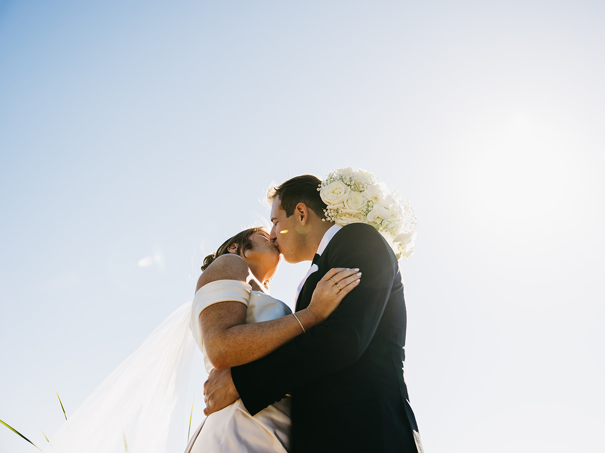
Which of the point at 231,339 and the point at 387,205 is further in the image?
the point at 387,205

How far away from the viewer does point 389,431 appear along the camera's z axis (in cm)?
235

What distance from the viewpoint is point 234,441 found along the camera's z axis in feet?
8.80

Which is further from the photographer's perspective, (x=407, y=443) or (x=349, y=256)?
(x=349, y=256)

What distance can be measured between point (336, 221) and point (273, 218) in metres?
0.88

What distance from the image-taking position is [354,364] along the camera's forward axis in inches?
105

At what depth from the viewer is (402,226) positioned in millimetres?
4027

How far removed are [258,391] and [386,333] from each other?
1035 mm

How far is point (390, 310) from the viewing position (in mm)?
3084

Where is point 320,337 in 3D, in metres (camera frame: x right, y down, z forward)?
(0.12, 0.74, 2.55)

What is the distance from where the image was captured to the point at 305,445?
8.11 feet

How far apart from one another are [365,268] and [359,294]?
25 cm

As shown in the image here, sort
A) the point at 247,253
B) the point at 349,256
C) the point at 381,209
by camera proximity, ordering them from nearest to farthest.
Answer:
1. the point at 349,256
2. the point at 381,209
3. the point at 247,253

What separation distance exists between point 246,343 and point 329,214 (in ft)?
5.86

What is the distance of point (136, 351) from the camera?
4.68m

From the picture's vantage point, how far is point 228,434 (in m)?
2.72

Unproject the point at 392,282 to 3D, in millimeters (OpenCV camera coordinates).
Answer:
(715, 446, 3039)

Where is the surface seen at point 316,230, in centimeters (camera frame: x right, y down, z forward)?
(16, 5, 437)

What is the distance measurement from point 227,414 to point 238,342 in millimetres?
588

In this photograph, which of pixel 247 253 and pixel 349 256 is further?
pixel 247 253

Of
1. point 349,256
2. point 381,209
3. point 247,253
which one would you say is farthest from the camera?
point 247,253

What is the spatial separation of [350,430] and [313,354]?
0.50 meters

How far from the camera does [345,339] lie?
8.27ft
